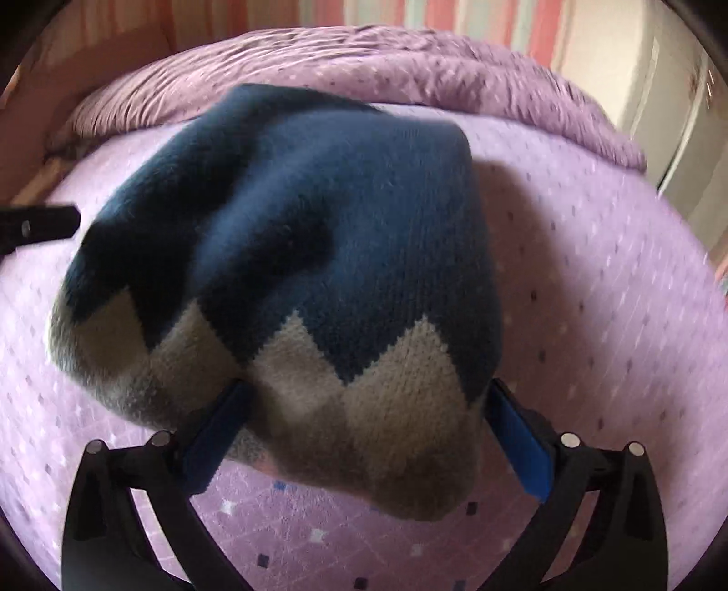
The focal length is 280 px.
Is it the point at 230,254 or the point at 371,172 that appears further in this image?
the point at 371,172

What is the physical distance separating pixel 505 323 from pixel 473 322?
4.24 inches

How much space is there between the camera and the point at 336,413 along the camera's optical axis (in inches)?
3.54

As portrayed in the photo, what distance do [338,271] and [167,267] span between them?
7.9 centimetres

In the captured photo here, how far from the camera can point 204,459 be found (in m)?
0.065

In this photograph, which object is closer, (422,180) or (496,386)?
(496,386)

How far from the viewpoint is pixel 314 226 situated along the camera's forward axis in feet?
0.374

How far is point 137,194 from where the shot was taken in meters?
0.102

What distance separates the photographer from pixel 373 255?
106mm

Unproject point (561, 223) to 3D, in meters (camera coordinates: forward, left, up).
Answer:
(0.251, -0.222, 0.085)

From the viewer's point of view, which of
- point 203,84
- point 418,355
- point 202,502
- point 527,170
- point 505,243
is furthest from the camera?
point 203,84

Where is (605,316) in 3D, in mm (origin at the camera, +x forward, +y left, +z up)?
(186, -220, -16)

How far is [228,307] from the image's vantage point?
0.101m

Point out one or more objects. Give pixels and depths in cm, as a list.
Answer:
- garment (318, 218): 11.6 cm

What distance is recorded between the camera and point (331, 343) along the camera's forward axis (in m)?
0.095

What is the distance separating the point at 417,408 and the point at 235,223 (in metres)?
0.106

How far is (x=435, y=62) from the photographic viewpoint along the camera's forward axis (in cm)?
39.0

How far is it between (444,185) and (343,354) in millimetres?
97
